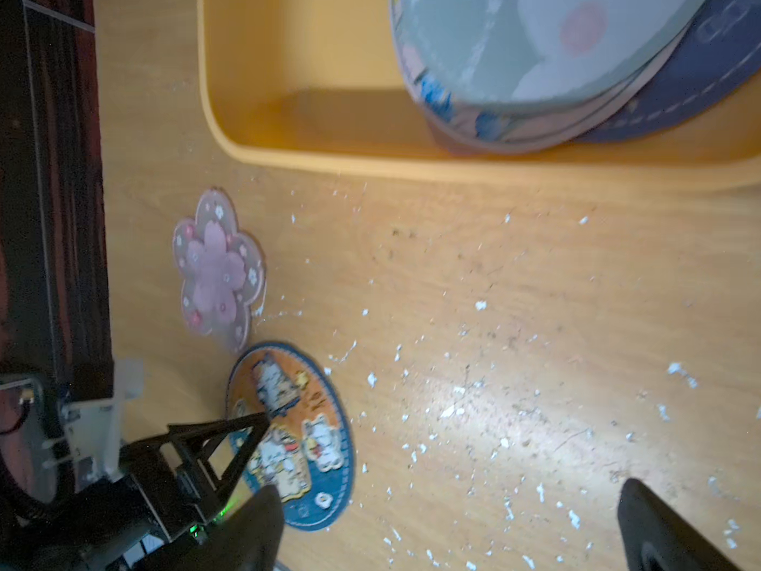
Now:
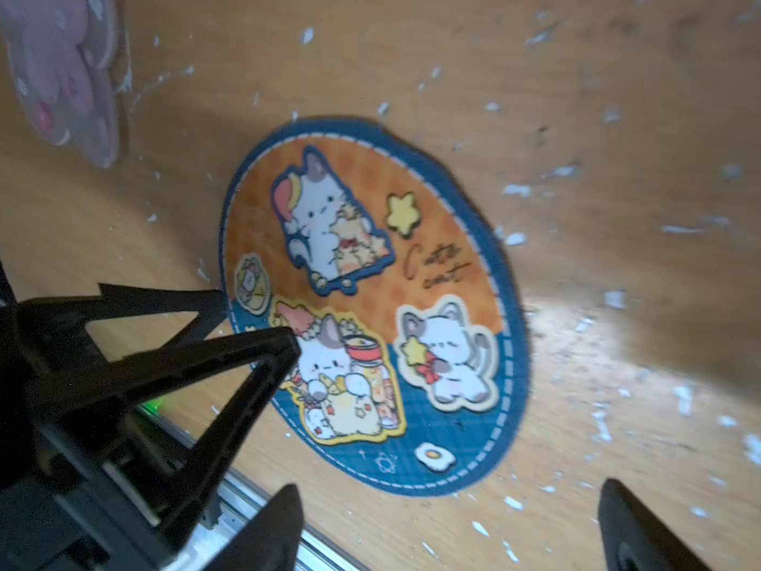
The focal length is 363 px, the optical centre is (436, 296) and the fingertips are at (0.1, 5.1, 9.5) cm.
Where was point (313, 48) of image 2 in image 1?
[366, 317]
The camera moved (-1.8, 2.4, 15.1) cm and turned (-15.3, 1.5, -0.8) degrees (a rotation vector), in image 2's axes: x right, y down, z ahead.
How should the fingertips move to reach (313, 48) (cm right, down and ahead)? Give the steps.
In image 1: (366, 317)
Lens distortion: small, but non-square pixels can throw off triangulation
Estimated depth ≈ 13.7 cm
Right of the camera ≈ -4.7 cm
Down from the camera ≈ -8.7 cm
From the fingertips = (right, down, depth) − fingertips = (-4.7, -8.7, 13.7) − (0.1, 5.1, 9.5) = (-4.8, -13.8, 4.2) cm
Is that point where the fingertips would close? no
